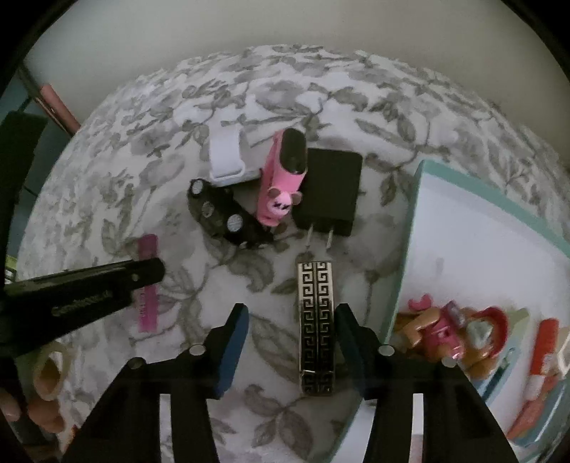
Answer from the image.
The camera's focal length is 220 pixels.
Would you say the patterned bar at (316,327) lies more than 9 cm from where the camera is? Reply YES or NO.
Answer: YES.
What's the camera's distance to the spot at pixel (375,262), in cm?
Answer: 13.5 cm.
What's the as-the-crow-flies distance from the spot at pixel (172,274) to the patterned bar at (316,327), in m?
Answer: 0.114 m.
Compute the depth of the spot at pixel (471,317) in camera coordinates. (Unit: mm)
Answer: 90 mm.
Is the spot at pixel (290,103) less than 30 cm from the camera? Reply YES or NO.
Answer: YES.
